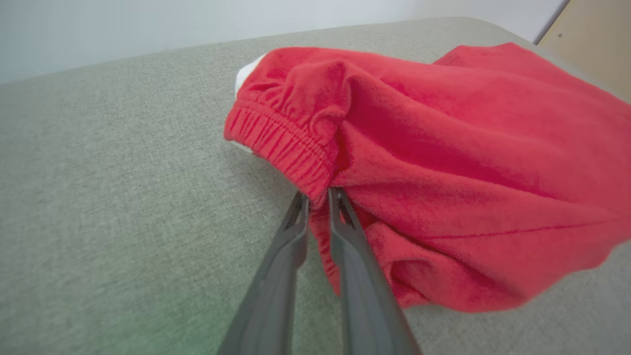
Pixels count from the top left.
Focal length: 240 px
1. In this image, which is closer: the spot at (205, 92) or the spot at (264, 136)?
The spot at (264, 136).
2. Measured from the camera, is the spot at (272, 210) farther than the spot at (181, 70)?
No.
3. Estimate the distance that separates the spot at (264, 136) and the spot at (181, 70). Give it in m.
About 0.141 meters.
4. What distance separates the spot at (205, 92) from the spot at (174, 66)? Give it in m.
About 0.054 meters.
